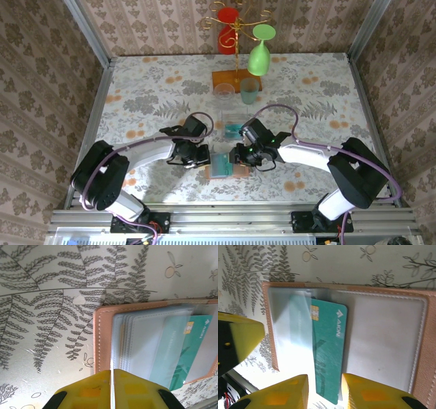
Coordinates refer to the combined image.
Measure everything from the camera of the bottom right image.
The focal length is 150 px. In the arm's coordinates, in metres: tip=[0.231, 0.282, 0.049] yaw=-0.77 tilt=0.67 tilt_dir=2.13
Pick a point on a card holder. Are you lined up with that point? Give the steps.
Card holder: at (430, 347)
Spot straight below the gripper: (352, 357)
Gap right in the image ≈ 0.048 m
Gap up in the image ≈ 0.022 m
Image right, in the arm's axes = (cos(yaw), sin(yaw)) = (cos(-0.77), sin(-0.77)) = (0.718, -0.696)
Image up, in the arm's axes = (-sin(yaw), cos(yaw)) = (0.696, 0.718)
Move = gap right · image right + gap up · image up = 0.048 · (0.718, -0.696) + 0.022 · (0.696, 0.718) = (0.050, -0.018) m
New position = tip + move = (0.231, 0.282) + (0.050, -0.018) = (0.281, 0.264) m
Length of the move = √(0.050² + (-0.018)²) = 0.053 m
Lined up (within 0.02 m)? 0.053 ≥ 0.02, so no
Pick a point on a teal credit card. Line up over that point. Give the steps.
Teal credit card: at (328, 347)
Spot straight below the gripper: (352, 357)
Gap right in the image ≈ -0.018 m
Gap up in the image ≈ 0.007 m
Image right, in the arm's axes = (cos(yaw), sin(yaw)) = (cos(-0.77), sin(-0.77)) = (0.718, -0.696)
Image up, in the arm's axes = (-sin(yaw), cos(yaw)) = (0.696, 0.718)
Move = gap right · image right + gap up · image up = -0.018 · (0.718, -0.696) + 0.007 · (0.696, 0.718) = (-0.008, 0.018) m
New position = tip + move = (0.231, 0.282) + (-0.008, 0.018) = (0.223, 0.300) m
Length of the move = √((-0.008)² + 0.018²) = 0.01970 m
Already lined up (within 0.02 m)? 0.01970 < 0.02, so yes
